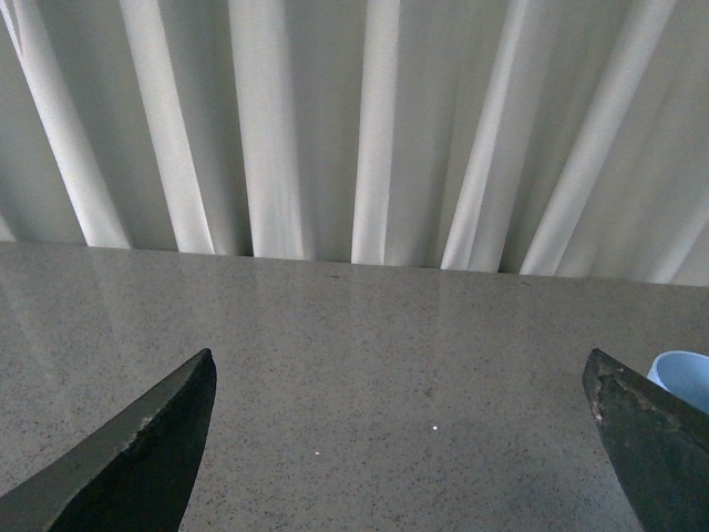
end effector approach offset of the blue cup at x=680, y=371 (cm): 20.1
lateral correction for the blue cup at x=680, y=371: right
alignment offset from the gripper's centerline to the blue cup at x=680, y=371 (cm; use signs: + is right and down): (26.9, 18.9)
